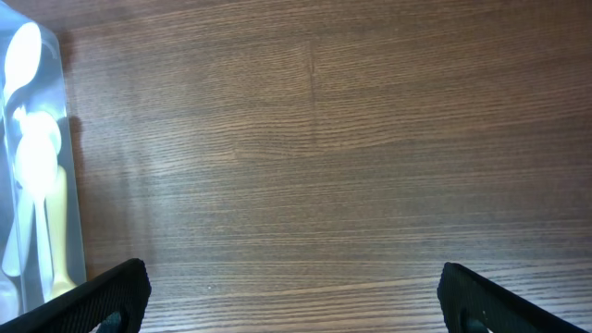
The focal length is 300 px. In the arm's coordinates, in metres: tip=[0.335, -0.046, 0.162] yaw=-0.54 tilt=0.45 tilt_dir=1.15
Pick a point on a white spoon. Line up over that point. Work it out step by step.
White spoon: pixel (23, 54)
Going straight down, the gripper lands at: (304, 207)
Offset right in the picture ≈ -0.259 m
Offset up in the picture ≈ 0.139 m
Picture right, in the arm's axes = (cos(yaw), sin(yaw)) = (cos(-0.54), sin(-0.54)) = (0.858, -0.514)
Picture up, in the arm's axes = (-sin(yaw), cos(yaw)) = (0.514, 0.858)
Move = offset right * picture right + offset up * picture up = -0.259 * (0.858, -0.514) + 0.139 * (0.514, 0.858) = (-0.151, 0.252) m
Target = tip + move = (0.335, -0.046) + (-0.151, 0.252) = (0.184, 0.206) m
Distance to move = sqrt((-0.151)^2 + 0.252^2) = 0.294 m
Lined up already (within 0.02 m)? 0.294 >= 0.02, so no
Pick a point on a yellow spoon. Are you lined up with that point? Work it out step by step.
Yellow spoon: pixel (56, 199)
Going straight down, the gripper lands at: (304, 207)
Offset right in the picture ≈ -0.232 m
Offset up in the picture ≈ 0.004 m
Picture right, in the arm's axes = (cos(yaw), sin(yaw)) = (cos(-0.54), sin(-0.54)) = (0.858, -0.514)
Picture up, in the arm's axes = (-sin(yaw), cos(yaw)) = (0.514, 0.858)
Move = offset right * picture right + offset up * picture up = -0.232 * (0.858, -0.514) + 0.004 * (0.514, 0.858) = (-0.197, 0.123) m
Target = tip + move = (0.335, -0.046) + (-0.197, 0.123) = (0.138, 0.077) m
Distance to move = sqrt((-0.197)^2 + 0.123^2) = 0.232 m
Lined up (within 0.02 m)? 0.232 >= 0.02, so no
